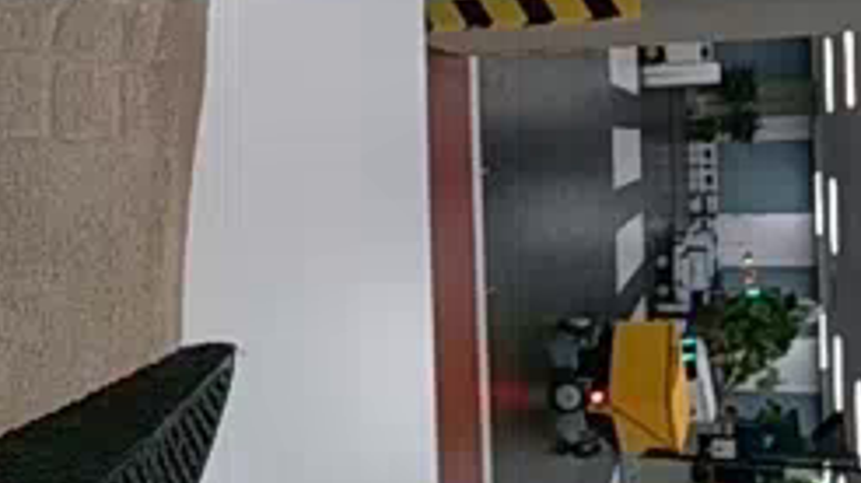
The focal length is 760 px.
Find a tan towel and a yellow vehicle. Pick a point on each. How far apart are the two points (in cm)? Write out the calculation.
Tan towel: at (61, 33), depth: about 26.3 cm
Yellow vehicle: at (621, 393), depth: about 425.5 cm
Difference in the image plane: about 158.3 cm
Depth difference = 425.5 - 26.3 = 399.2 cm
Distance = sqrt(difference in the image plane^2 + depth difference^2) = sqrt(158.3^2 + 399.2^2) = 429.4 cm
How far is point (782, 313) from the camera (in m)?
9.213
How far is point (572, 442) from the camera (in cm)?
441.4
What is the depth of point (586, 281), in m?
5.620
